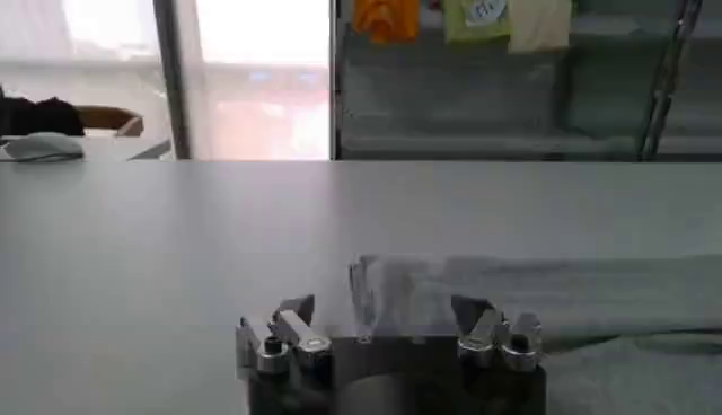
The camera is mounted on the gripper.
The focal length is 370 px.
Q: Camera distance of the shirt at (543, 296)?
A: around 27 cm
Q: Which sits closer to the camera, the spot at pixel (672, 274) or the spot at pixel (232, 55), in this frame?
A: the spot at pixel (672, 274)
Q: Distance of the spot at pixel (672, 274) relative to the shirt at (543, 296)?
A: around 13 cm
